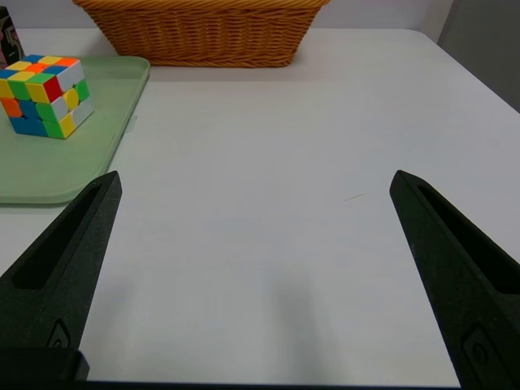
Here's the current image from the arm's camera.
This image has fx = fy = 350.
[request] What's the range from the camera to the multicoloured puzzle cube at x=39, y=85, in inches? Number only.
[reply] 11
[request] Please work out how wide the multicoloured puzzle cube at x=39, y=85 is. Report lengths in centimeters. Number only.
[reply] 8
